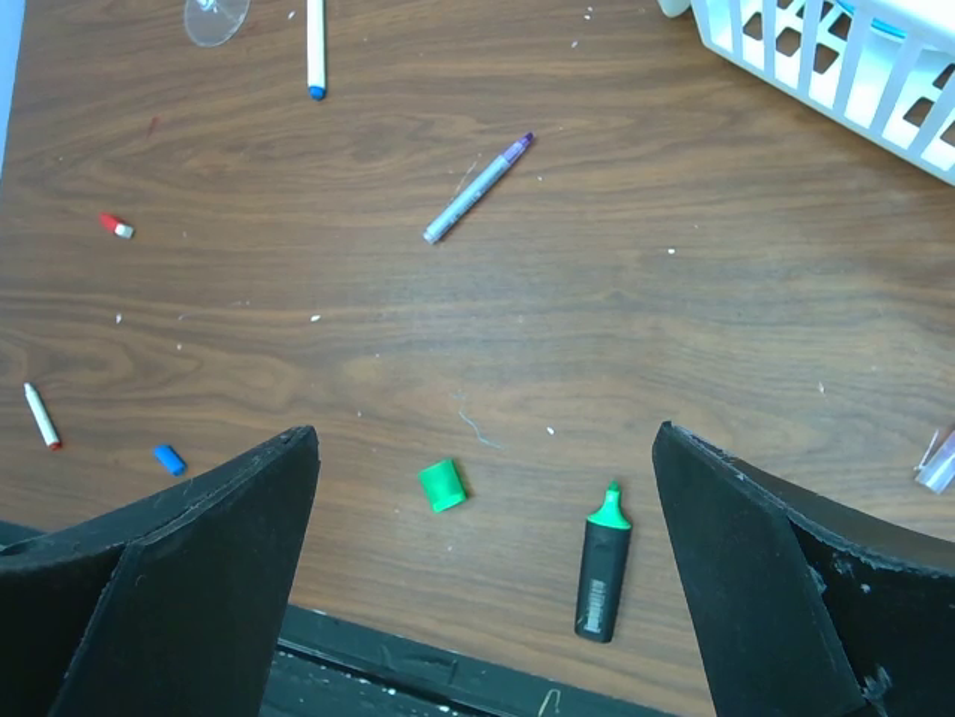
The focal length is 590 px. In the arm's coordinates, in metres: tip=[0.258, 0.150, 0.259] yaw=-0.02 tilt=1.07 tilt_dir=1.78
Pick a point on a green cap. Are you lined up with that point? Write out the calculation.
Green cap: at (439, 478)
Going straight down, the gripper lands at: (636, 447)
Offset right in the image ≈ -0.131 m
Offset up in the image ≈ -0.021 m
Image right, in the arm's axes = (cos(yaw), sin(yaw)) = (cos(-0.02), sin(-0.02)) = (1.000, -0.020)
Image up, in the arm's axes = (-sin(yaw), cos(yaw)) = (0.020, 1.000)
Move = offset right × image right + offset up × image up = -0.131 × (1.000, -0.020) + (-0.021) × (0.020, 1.000) = (-0.131, -0.018) m
New position = tip + move = (0.258, 0.150) + (-0.131, -0.018) = (0.127, 0.132) m
Distance to move = √((-0.131)² + (-0.018)²) = 0.132 m
Lined up (within 0.02 m)? 0.132 ≥ 0.02, so no
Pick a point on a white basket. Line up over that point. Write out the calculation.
White basket: at (876, 67)
Going straight down, the gripper lands at: (636, 447)
Offset right in the image ≈ 0.143 m
Offset up in the image ≈ 0.204 m
Image right, in the arm's axes = (cos(yaw), sin(yaw)) = (cos(-0.02), sin(-0.02)) = (1.000, -0.020)
Image up, in the arm's axes = (-sin(yaw), cos(yaw)) = (0.020, 1.000)
Move = offset right × image right + offset up × image up = 0.143 × (1.000, -0.020) + 0.204 × (0.020, 1.000) = (0.147, 0.201) m
New position = tip + move = (0.258, 0.150) + (0.147, 0.201) = (0.405, 0.351) m
Distance to move = √(0.147² + 0.201²) = 0.249 m
Lined up already (within 0.02 m)? 0.249 ≥ 0.02, so no
